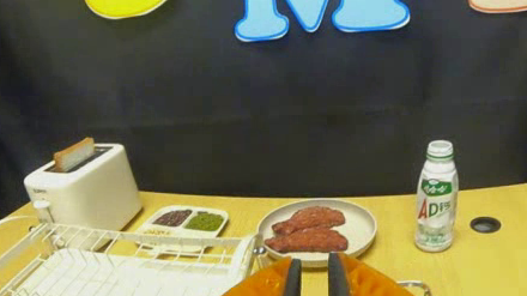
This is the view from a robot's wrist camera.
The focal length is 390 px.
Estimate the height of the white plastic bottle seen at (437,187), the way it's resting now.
19.6 cm.
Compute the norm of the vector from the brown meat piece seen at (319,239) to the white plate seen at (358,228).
8.3 cm.
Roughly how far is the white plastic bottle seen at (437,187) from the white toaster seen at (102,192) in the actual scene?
58.6 cm.
